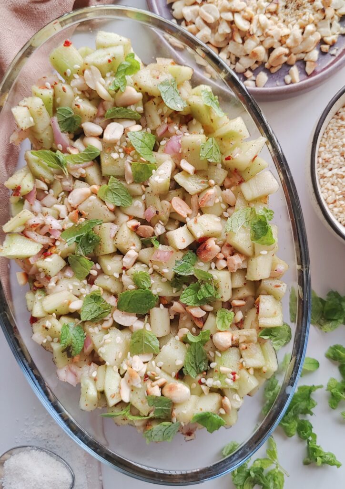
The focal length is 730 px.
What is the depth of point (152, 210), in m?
0.423
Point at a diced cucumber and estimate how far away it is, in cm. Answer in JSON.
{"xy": [39, 121], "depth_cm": 41.7}
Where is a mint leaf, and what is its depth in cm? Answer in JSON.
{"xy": [125, 414], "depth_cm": 41.2}
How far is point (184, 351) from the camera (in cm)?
41.8
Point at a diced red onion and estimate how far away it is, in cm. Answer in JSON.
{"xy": [59, 135], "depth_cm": 42.0}
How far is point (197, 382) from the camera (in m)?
0.419
